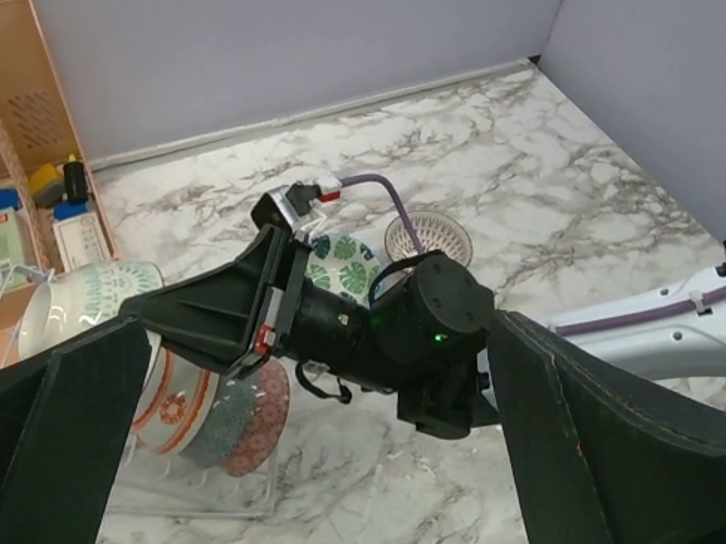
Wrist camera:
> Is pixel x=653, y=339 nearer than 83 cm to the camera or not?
Yes.
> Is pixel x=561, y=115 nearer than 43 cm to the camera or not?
No.
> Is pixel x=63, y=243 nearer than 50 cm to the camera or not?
No.
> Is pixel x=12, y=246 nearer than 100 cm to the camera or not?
Yes.
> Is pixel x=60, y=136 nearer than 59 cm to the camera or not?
No.
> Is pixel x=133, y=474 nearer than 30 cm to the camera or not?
No.
